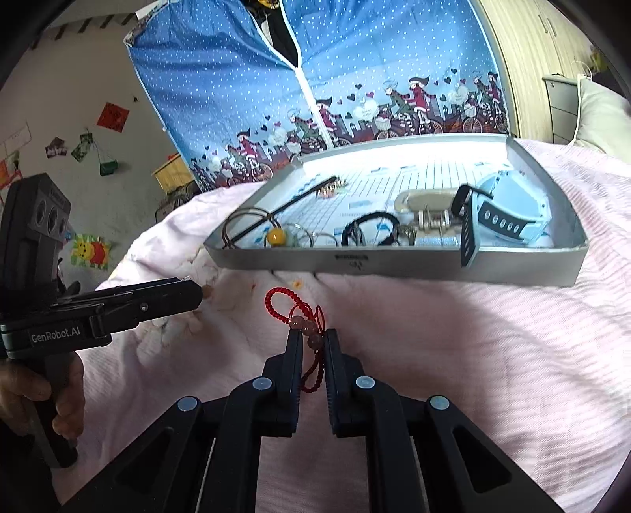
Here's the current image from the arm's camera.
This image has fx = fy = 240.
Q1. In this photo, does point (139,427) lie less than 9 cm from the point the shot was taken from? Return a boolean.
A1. False

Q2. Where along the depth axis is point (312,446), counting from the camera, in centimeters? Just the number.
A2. 9.8

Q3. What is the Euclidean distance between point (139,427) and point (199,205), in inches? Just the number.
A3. 17.8

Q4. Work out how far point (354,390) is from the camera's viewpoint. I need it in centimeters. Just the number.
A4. 7.6

